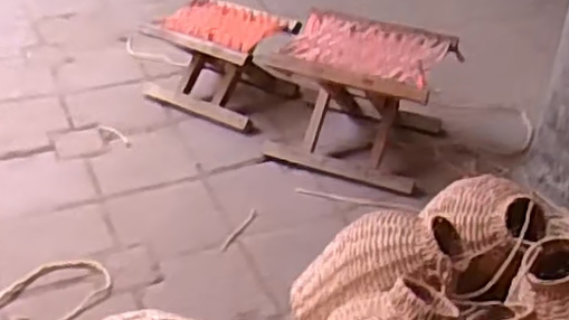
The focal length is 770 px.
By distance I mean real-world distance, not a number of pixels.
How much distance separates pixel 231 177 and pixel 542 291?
0.750 metres

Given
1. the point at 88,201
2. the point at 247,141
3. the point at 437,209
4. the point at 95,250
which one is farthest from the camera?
the point at 247,141

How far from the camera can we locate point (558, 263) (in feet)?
3.629

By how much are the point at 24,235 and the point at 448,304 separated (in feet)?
2.677

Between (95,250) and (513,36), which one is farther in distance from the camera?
(513,36)

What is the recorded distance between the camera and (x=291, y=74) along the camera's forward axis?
152.2 cm

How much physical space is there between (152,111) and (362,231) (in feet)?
2.783

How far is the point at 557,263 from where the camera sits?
110.7cm

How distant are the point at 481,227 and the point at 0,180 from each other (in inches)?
37.83

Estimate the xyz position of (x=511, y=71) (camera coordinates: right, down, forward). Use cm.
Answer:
(60.9, -23.9, 204.4)

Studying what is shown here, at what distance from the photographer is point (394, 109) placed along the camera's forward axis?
1.571 m

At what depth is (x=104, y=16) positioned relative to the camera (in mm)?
2190

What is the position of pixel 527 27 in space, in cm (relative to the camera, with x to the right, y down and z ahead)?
(69.1, -37.7, 217.0)

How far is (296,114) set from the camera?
5.704ft

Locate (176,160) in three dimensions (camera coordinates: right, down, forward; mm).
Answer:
(-228, 1, 1628)

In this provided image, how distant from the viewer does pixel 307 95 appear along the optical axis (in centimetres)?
182.1

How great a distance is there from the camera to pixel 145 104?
5.903 ft

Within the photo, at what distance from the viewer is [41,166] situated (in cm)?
159.5

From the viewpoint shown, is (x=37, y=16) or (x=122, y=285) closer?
(x=122, y=285)

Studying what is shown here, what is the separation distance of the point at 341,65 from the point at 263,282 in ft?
1.472

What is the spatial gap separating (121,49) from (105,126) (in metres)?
0.372

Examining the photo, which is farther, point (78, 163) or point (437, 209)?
point (78, 163)

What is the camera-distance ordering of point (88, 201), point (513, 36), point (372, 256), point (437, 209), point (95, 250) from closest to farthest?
point (372, 256) < point (437, 209) < point (95, 250) < point (88, 201) < point (513, 36)
